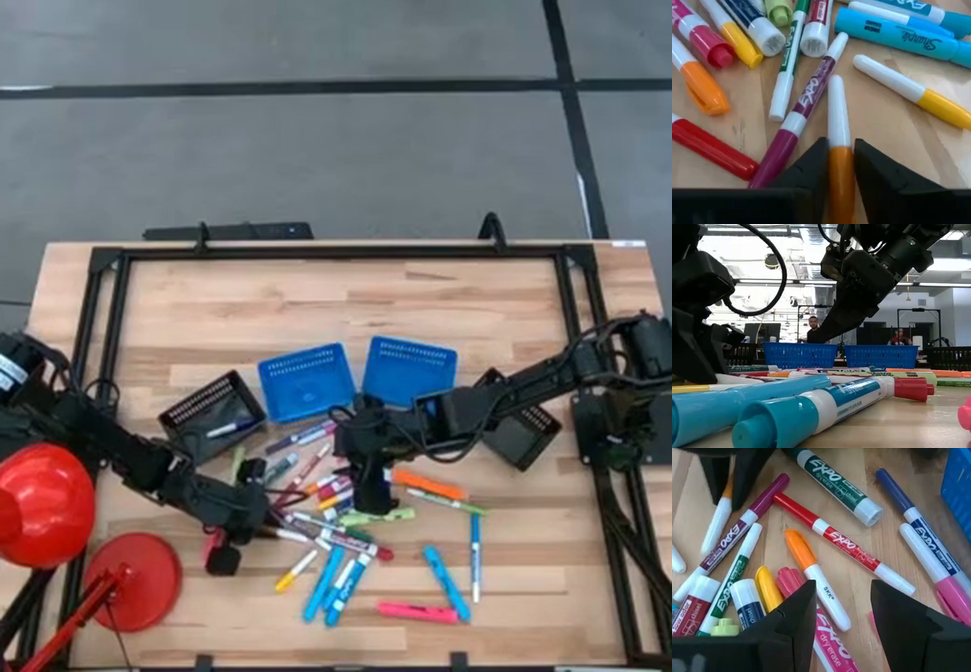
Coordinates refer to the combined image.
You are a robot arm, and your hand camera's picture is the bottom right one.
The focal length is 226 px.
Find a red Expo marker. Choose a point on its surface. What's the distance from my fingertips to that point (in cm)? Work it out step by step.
Where the fingertips would meet: at (844, 587), depth ≈ 10.9 cm
Red Expo marker: at (838, 544), depth ≈ 17.5 cm
Ahead = object depth − fingertip depth = 17.5 − 10.9 = 6.6 cm
Right of the fingertips ≈ 0.1 cm
Down from the fingertips ≈ -2.2 cm
Total distance = √(ahead² + right² + down²) = √(6.6² + 0.1² + (-2.2)²) = 7.0 cm
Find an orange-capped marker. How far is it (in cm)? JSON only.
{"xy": [807, 564], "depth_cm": 16.7}
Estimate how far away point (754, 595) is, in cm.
15.5
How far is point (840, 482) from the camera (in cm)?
18.4
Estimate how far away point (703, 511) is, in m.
0.20
